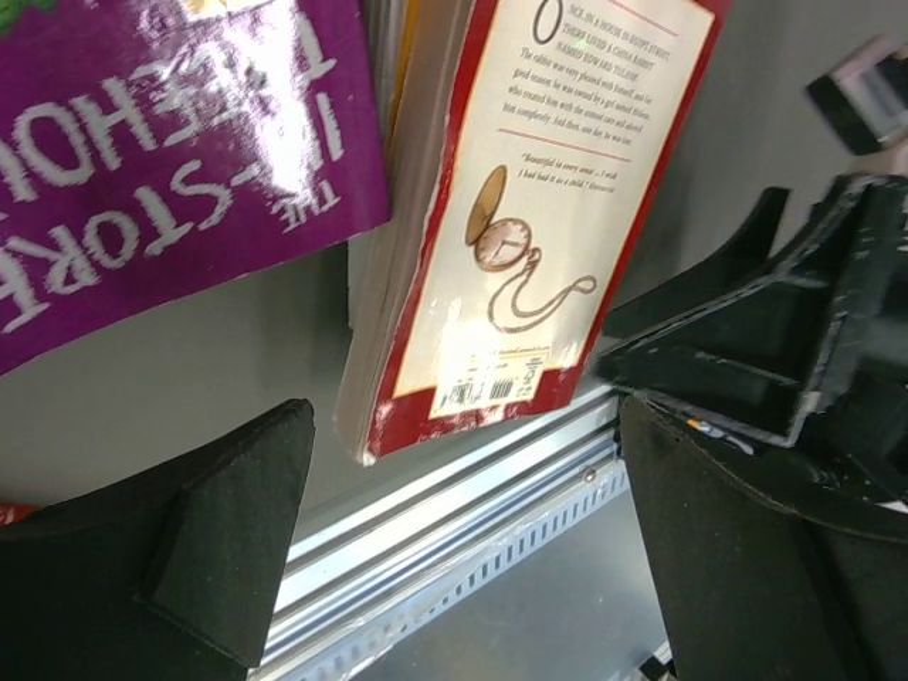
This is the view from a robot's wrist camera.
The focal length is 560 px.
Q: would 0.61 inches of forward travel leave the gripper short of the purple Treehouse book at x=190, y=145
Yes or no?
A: Yes.
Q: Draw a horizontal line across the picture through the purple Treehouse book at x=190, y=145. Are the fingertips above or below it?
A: Below.
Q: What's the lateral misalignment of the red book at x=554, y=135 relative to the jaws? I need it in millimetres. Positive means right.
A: 30
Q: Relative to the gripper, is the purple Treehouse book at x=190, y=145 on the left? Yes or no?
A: Yes.
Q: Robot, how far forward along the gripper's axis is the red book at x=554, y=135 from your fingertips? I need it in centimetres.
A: 9
